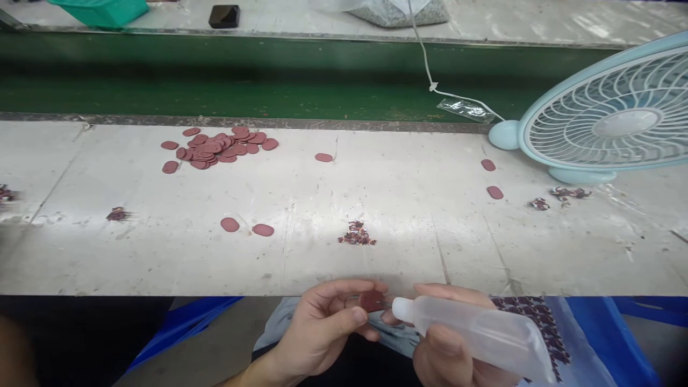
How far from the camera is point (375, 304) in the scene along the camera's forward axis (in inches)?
6.83

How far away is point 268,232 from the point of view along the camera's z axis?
0.930ft

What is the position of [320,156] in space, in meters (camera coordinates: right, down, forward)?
(-0.038, -0.109, 0.337)

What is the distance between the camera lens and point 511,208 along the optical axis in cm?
31.5

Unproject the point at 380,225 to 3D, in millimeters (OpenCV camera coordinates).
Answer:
(72, 64, 290)

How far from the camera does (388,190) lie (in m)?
0.317

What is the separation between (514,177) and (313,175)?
40.3 centimetres

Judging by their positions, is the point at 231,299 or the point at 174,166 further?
the point at 231,299

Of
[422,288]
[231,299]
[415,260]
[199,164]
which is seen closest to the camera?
[422,288]

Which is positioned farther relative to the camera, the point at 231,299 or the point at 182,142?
the point at 231,299

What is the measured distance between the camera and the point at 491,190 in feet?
1.057

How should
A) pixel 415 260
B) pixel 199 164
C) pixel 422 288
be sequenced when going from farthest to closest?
1. pixel 199 164
2. pixel 415 260
3. pixel 422 288

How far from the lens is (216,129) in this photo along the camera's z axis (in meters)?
0.354

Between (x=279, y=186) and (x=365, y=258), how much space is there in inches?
8.88

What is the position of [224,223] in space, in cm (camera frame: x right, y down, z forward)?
(-19.8, 5.9, 29.1)

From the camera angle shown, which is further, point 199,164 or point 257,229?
point 199,164

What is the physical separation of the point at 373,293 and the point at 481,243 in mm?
238

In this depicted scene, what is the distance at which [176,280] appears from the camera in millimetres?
261

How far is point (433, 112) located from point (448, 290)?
1.538 ft

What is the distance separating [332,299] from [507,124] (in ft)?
1.621

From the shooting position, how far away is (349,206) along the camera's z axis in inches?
11.94

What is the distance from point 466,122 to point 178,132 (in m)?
0.632

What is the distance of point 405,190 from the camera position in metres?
0.319
